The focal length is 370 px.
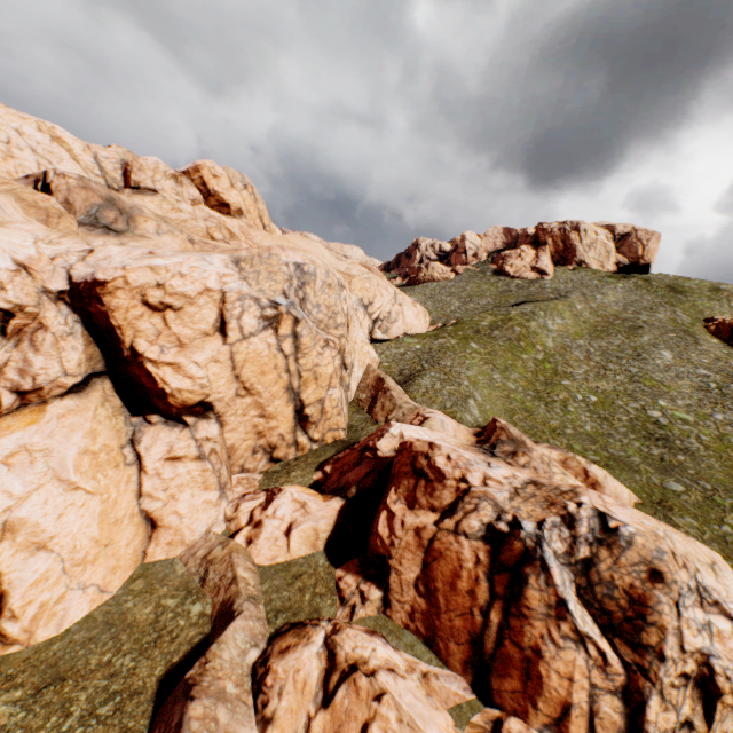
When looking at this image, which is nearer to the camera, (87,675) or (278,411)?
(87,675)

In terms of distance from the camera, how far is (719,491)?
27.6 metres

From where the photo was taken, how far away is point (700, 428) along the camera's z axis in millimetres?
36250

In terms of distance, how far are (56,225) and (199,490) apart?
2136cm

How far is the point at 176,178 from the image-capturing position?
40.1 meters

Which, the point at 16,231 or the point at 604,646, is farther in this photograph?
the point at 16,231

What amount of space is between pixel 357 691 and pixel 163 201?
123 feet

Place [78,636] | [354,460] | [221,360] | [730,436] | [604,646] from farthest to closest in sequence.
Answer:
[730,436] → [354,460] → [221,360] → [78,636] → [604,646]

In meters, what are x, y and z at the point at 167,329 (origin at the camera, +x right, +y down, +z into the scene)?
(-11.46, -2.15, 21.14)

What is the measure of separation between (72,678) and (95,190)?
3019 centimetres

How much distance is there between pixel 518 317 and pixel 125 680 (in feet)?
180

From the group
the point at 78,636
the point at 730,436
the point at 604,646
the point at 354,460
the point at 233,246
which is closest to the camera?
the point at 604,646

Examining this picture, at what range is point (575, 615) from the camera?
45.8 feet

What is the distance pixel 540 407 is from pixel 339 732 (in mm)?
34384

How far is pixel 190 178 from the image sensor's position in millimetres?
42344

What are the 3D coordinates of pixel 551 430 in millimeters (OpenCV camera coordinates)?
(18058, 6206, 35781)

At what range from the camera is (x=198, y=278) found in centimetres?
2216

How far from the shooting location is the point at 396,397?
34.3 m

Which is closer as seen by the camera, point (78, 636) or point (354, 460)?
point (78, 636)

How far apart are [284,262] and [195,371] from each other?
34.5 feet

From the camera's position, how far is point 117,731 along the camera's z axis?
12008 millimetres

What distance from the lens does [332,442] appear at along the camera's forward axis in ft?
101

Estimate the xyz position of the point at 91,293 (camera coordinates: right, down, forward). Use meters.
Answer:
(-14.54, -3.84, 19.34)
